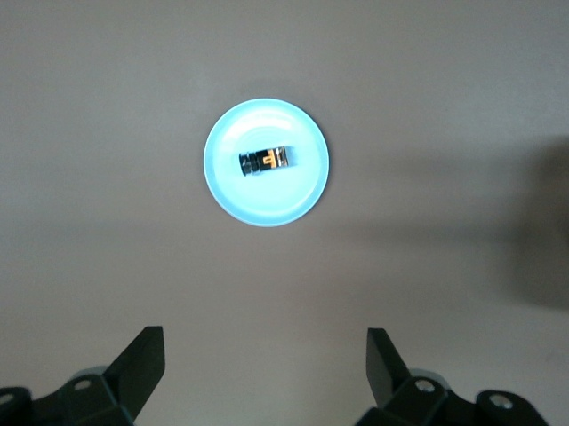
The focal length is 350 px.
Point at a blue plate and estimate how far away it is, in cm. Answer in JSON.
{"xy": [227, 181], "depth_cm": 52.2}
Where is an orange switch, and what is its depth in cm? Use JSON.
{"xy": [264, 160], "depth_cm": 48.1}
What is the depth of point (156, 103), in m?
0.52
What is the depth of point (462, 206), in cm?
50.1
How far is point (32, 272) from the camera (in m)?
0.61
